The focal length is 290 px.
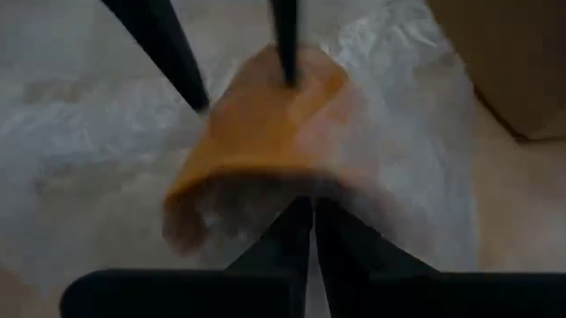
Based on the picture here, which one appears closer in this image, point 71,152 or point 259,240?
point 259,240

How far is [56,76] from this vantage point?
222mm

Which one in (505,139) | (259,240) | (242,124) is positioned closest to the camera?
(259,240)

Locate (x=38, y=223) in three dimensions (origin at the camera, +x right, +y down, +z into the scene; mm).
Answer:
(-124, 33, 147)

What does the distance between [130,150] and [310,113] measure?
0.139 m

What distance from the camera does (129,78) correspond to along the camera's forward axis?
0.776 ft

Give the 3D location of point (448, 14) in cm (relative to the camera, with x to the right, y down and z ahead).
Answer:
(16.7, -14.6, 29.3)

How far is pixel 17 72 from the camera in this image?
21.7cm

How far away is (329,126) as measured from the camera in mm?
101

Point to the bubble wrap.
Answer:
(355, 190)

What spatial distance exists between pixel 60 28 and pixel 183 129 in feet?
0.559

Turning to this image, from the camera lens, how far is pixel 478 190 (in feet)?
0.706

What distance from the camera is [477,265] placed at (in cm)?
17.2

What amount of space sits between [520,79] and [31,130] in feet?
1.195

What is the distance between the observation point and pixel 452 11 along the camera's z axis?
0.949ft

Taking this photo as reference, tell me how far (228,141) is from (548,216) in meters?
0.241

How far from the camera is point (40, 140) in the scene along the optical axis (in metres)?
0.182
